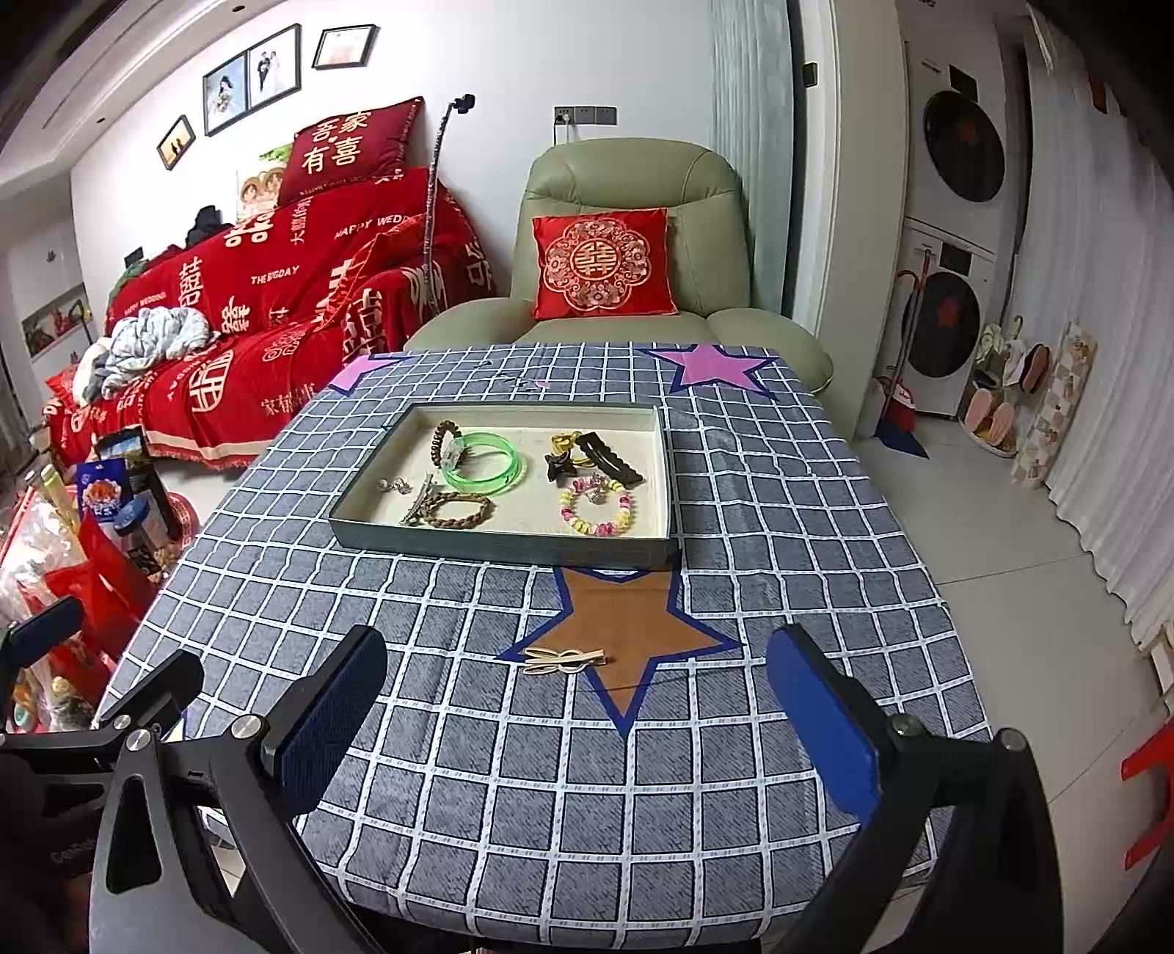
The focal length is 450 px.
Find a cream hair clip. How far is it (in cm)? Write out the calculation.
Location: (564, 660)
Edges: (523, 661), (608, 661)
Size in pixels = 608 - 523 = 85 px
Actual size: about 5.7 cm
Distance = focal length * actual size / size in pixels = 450 * 5.7 / 85 = 30.2 cm
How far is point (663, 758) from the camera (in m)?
0.231
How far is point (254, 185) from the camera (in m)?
1.323
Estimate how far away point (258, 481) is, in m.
0.457
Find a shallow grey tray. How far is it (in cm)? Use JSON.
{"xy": [506, 547], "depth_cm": 34.0}
